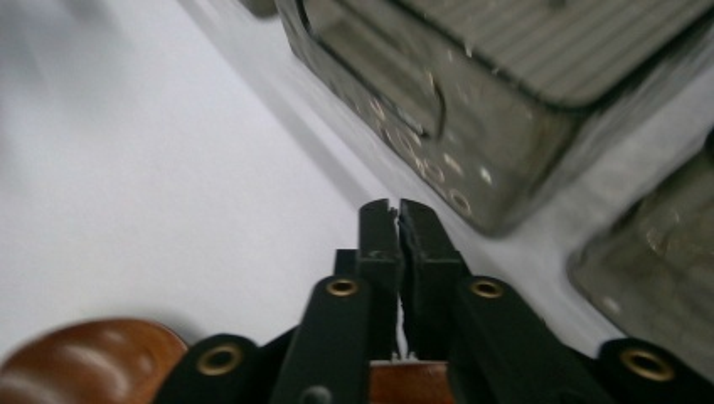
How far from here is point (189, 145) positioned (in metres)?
0.181

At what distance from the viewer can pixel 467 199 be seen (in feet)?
0.433

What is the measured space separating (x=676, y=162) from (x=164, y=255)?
215 millimetres

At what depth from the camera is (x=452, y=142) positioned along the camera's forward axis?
4.54 inches

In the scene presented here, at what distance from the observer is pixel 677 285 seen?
9.8 cm

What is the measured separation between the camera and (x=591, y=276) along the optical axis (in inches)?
4.65

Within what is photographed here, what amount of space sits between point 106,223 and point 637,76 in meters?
0.199

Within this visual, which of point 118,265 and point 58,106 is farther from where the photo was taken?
point 58,106

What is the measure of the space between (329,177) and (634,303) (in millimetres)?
118

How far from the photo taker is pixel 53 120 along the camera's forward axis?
0.201m

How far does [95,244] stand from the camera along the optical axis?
0.162 m

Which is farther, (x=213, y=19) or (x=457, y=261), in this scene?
(x=213, y=19)

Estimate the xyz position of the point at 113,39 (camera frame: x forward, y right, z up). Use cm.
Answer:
(22.7, -15.2, 10.3)

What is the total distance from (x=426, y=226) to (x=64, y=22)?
288 mm

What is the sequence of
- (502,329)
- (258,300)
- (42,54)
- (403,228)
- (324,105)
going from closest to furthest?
(502,329) → (403,228) → (258,300) → (324,105) → (42,54)

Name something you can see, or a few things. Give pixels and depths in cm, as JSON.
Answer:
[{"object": "brown wooden spoon", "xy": [90, 361], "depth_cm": 12.4}]

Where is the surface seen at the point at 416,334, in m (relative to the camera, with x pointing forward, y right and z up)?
(0.076, 0.013, -0.027)

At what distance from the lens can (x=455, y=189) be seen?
135mm
